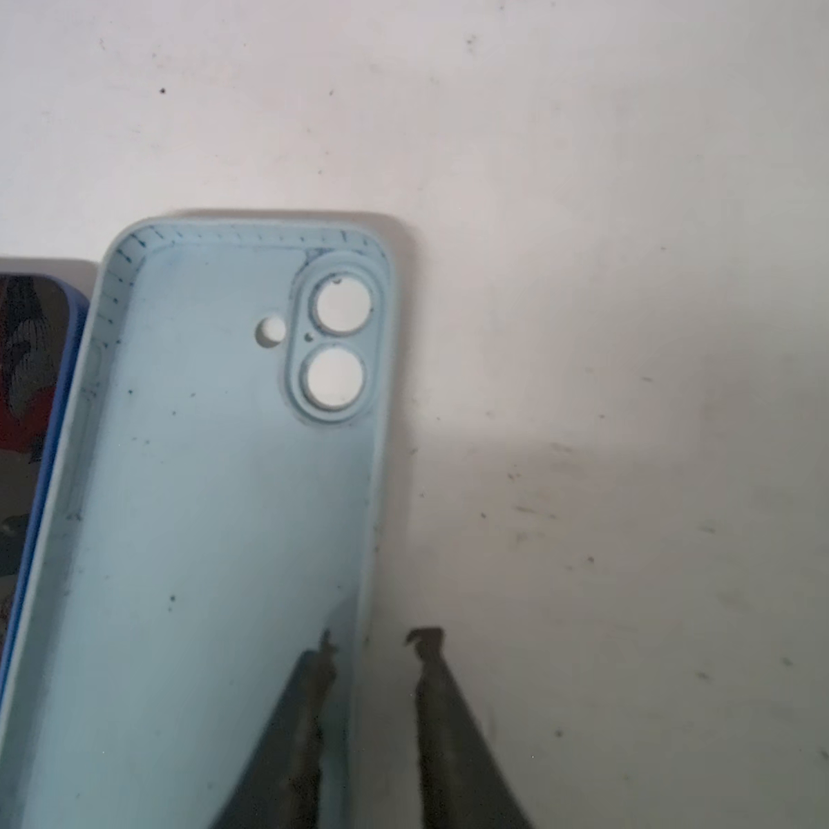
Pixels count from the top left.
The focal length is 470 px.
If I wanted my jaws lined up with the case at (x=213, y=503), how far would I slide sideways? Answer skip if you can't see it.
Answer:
3.6 cm left.
